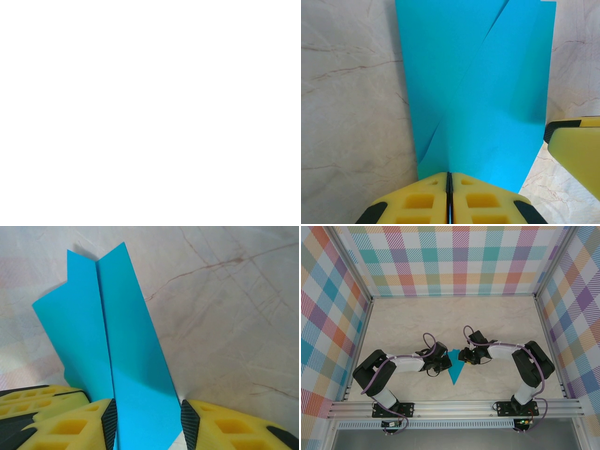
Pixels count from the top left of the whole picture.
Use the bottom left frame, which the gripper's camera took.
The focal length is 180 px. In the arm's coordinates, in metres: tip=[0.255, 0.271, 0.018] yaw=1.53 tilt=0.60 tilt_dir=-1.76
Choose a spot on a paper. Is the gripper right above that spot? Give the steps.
Paper: pixel (126, 357)
Going straight down, the gripper lands at: (159, 397)
Error right in the picture: about -0.022 m
Error up in the picture: about 0.019 m
Picture right, in the arm's axes = (cos(yaw), sin(yaw)) = (cos(1.53), sin(1.53)) = (0.041, 0.999)
Picture up, in the arm's axes = (-sin(yaw), cos(yaw)) = (-0.999, 0.041)
Move = error right * picture right + error up * picture up = -0.022 * (0.041, 0.999) + 0.019 * (-0.999, 0.041) = (-0.020, -0.021) m
New position = tip + move = (0.255, 0.271) + (-0.020, -0.021) = (0.235, 0.250) m
Length of the move = sqrt((-0.020)^2 + (-0.021)^2) = 0.029 m
Lined up (within 0.02 m)? 0.029 >= 0.02, so no
